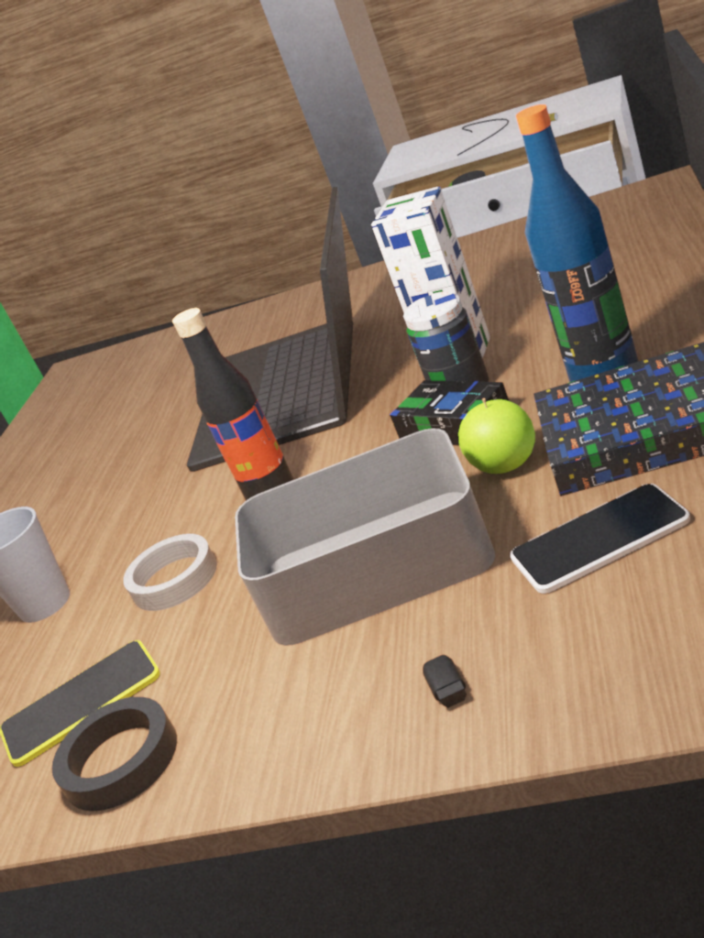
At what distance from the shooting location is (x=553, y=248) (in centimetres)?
106.7

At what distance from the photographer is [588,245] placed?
106.5cm

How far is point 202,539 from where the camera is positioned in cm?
114.8

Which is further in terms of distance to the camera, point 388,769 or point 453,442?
point 453,442

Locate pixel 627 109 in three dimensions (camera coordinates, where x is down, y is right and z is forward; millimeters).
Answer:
(-849, 650, 2558)

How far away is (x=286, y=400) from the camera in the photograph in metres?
1.393

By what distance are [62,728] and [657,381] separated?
0.653 m

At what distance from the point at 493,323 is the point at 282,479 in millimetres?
380

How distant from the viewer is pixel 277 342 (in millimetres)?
1576

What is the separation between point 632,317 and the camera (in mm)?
1271

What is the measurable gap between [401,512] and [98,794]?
0.400 meters

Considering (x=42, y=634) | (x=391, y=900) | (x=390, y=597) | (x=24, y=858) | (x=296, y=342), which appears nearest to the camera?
(x=24, y=858)

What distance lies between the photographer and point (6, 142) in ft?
13.633

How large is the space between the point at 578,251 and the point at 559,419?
0.546ft

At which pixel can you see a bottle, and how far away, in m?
[232,411], 1.143 m

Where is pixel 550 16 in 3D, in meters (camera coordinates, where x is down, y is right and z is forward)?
(-1.463, 0.642, 3.506)

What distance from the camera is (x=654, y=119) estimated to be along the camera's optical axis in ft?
8.946

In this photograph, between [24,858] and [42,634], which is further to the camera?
[42,634]
